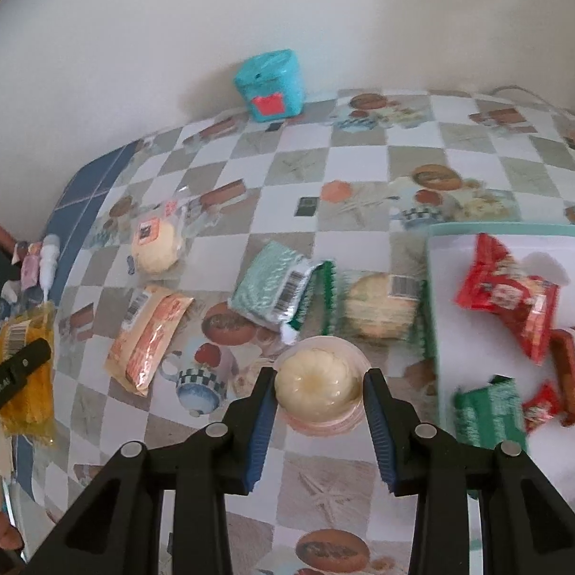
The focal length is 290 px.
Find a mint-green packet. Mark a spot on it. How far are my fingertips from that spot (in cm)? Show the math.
Where the fingertips would meet: at (319, 379), depth ≈ 12.9 cm
Mint-green packet: at (274, 292), depth ≈ 21.1 cm
Ahead = object depth − fingertip depth = 21.1 − 12.9 = 8.2 cm
Right of the fingertips ≈ -3.2 cm
Down from the fingertips ≈ -4.1 cm
Straight-line distance = √(ahead² + right² + down²) = √(8.2² + (-3.2)² + (-4.1)²) = 9.7 cm
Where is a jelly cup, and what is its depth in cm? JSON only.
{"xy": [317, 382], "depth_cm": 10.0}
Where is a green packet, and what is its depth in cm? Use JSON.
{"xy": [488, 410], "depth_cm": 14.8}
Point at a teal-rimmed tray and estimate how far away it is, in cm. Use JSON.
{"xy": [535, 236], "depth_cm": 19.8}
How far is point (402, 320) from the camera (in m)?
0.19
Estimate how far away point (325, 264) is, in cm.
22.1
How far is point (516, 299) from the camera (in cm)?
15.4
